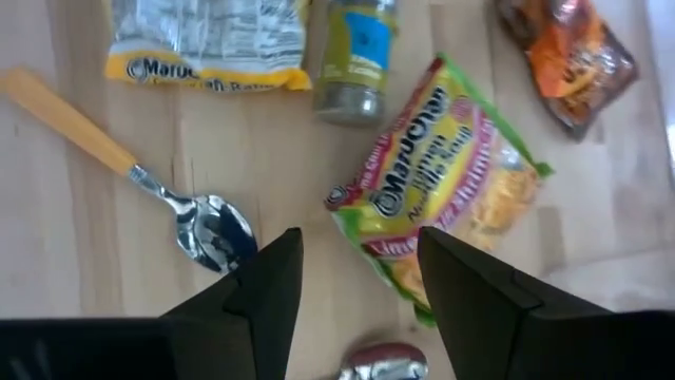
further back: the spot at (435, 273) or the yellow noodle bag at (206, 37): the yellow noodle bag at (206, 37)
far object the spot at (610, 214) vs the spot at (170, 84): the spot at (610, 214)
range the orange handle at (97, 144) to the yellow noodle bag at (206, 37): 9.6 cm
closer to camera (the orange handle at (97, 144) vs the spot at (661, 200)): the orange handle at (97, 144)
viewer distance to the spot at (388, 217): 19.5 cm
